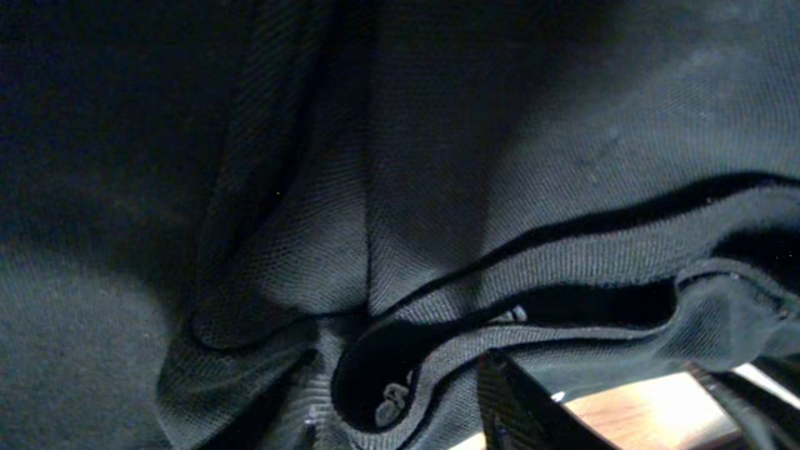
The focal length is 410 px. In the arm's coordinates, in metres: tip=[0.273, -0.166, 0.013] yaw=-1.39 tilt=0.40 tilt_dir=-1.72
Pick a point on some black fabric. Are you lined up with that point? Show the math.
Black fabric: at (326, 175)
Going straight down, the gripper lands at: (394, 358)
Error right in the image ≈ -0.011 m
Error up in the image ≈ 0.047 m
Image right, in the arm's axes = (cos(yaw), sin(yaw)) = (cos(-1.39), sin(-1.39)) = (0.180, -0.984)
Image up, in the arm's axes = (-sin(yaw), cos(yaw)) = (0.984, 0.180)
Move = error right * image right + error up * image up = -0.011 * (0.180, -0.984) + 0.047 * (0.984, 0.180) = (0.044, 0.019) m
New position = tip + move = (0.273, -0.166) + (0.044, 0.019) = (0.317, -0.147) m
Distance to move = sqrt(0.044^2 + 0.019^2) = 0.048 m
Lined up (within 0.02 m)? 0.048 >= 0.02, so no
